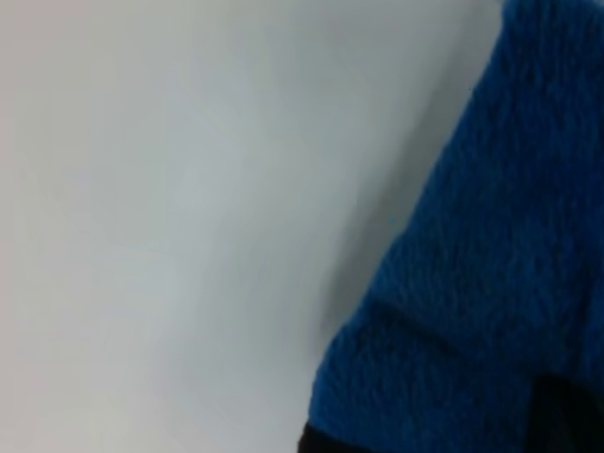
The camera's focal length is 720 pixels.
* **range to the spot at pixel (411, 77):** 16.1 cm
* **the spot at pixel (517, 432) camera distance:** 12.5 cm
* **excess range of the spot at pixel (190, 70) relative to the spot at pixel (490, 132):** 3.8 cm
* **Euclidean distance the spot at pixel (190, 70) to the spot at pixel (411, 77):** 4.9 cm
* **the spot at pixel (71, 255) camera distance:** 16.6 cm
